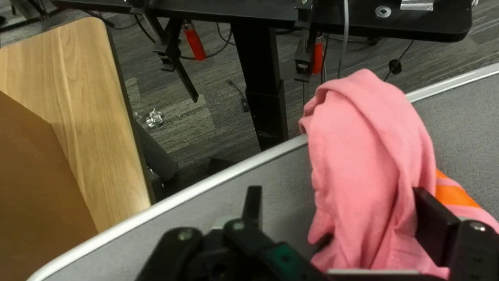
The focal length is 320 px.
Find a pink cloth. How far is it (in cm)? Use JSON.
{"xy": [370, 143], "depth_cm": 15.1}
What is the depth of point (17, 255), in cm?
33.7
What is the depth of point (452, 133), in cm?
19.0
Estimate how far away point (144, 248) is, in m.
0.18
